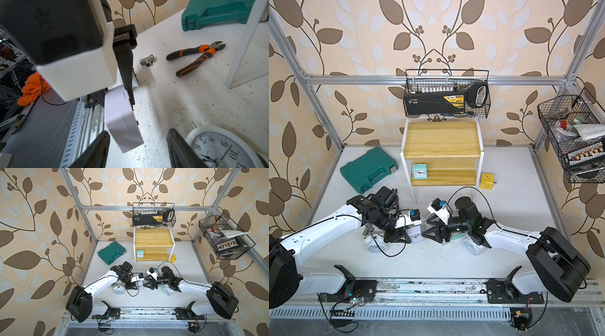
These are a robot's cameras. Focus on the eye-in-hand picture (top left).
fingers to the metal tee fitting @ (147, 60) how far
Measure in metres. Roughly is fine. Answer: 0.26 m
